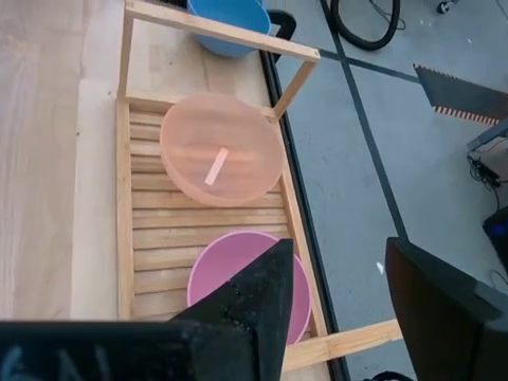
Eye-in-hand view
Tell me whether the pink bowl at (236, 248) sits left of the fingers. Yes
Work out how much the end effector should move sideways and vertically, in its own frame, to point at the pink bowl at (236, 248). Left: 9.7 cm, down: 15.7 cm
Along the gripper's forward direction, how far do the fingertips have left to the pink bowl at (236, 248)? 27.6 cm
